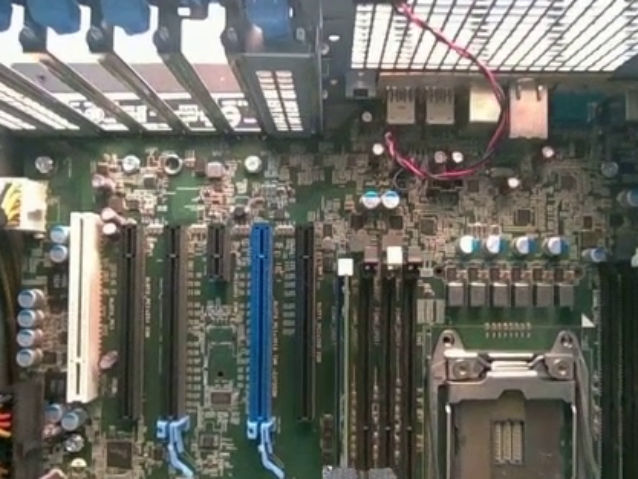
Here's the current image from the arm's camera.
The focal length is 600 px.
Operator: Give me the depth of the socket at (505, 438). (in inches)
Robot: 10.9 inches
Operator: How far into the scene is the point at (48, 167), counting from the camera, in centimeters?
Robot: 29.2 centimeters
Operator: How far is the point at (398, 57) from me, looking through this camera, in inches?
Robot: 9.5 inches
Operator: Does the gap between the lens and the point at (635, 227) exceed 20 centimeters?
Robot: yes
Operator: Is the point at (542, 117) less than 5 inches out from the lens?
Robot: no
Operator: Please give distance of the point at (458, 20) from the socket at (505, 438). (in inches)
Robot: 7.4 inches
